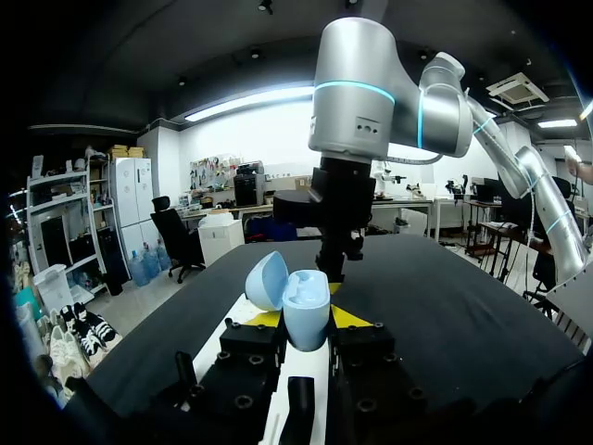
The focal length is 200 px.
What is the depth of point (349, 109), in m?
0.16
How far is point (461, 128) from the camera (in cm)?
15.4
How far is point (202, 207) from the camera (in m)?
3.05
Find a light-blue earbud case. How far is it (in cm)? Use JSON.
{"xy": [306, 303], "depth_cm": 9.8}
